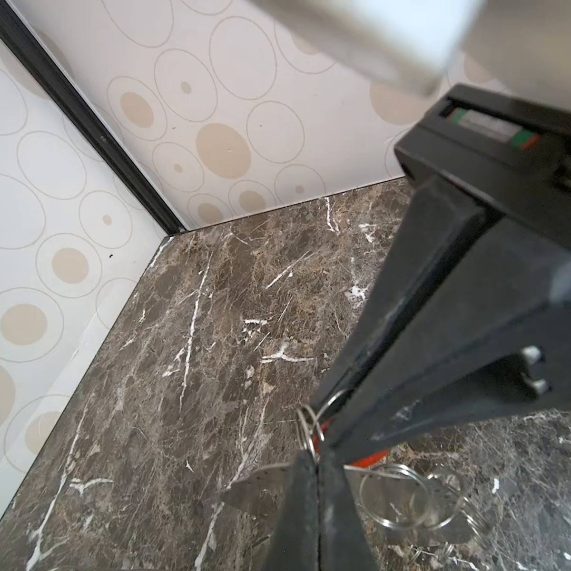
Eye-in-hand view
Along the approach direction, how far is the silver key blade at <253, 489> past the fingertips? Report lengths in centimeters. 12.9 cm
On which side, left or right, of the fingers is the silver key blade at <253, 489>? left
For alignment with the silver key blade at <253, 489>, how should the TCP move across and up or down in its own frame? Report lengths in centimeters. left 5.7 cm, down 21.0 cm
